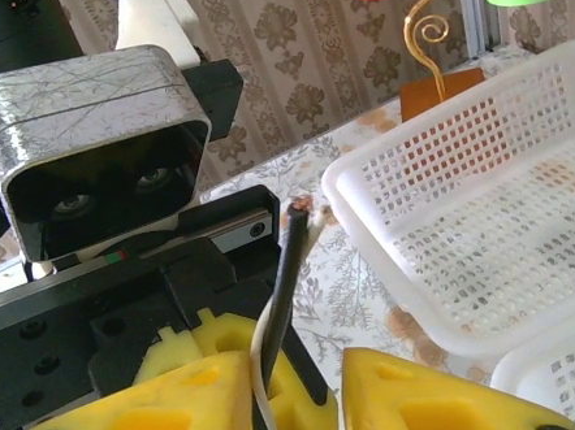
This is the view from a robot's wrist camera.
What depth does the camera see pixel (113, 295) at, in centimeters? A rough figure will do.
Maybe 14 centimeters.
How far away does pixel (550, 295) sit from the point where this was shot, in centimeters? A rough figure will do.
The camera is 45 centimeters from pixel (550, 295).
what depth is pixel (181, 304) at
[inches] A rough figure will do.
5 inches.
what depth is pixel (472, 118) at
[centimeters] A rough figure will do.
Depth: 54 centimeters.
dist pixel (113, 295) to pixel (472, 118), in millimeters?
Close to 484 millimeters.
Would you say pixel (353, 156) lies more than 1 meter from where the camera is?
nope
